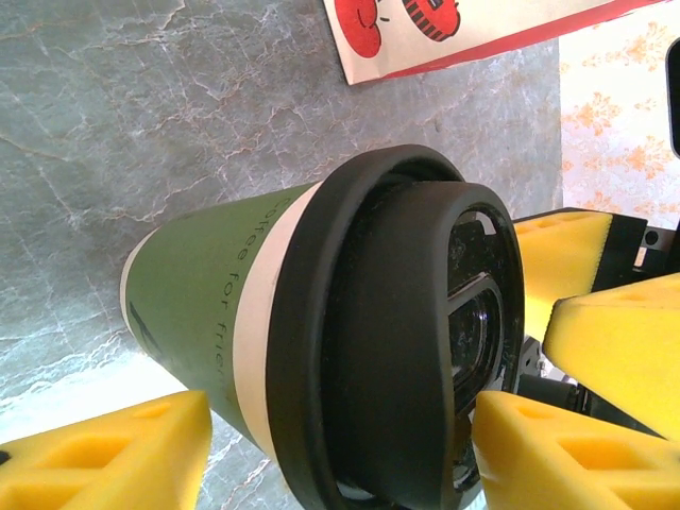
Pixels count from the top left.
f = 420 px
### For the red-and-white bag at column 478, row 32 and the takeout coffee at column 213, row 308, whose distance to the camera is larger?
[A] the red-and-white bag
[B] the takeout coffee
A

### Which is nearest the camera out of the black plastic lid at column 404, row 340 and the grey marbled table at column 159, row 106?
[A] the black plastic lid
[B] the grey marbled table
A

### How far is the takeout coffee at column 213, row 308 to the red-and-white bag at column 478, row 32?
[A] 18 cm
[B] 10 cm
[C] 6 cm
[D] 3 cm
A

### How far off is the spot at pixel column 350, row 45 from whoever took this picture?
[A] 23 cm
[B] 15 cm
[C] 10 cm
A

### Please give distance of the black plastic lid at column 404, row 340 from the grey marbled table at column 159, row 106.
[A] 5 cm
[B] 23 cm
[C] 14 cm
[D] 9 cm
C

### How far away from the viewer does the spot at pixel column 584, row 424 sit?
[A] 7 cm
[B] 15 cm
A

### Could you estimate how far the spot at pixel column 152, row 275 is from the camera?
[A] 12 cm
[B] 7 cm
[C] 21 cm
A

### Can you tell how far the spot at pixel column 659, row 68 is from the camera?
[A] 90 cm
[B] 54 cm
B

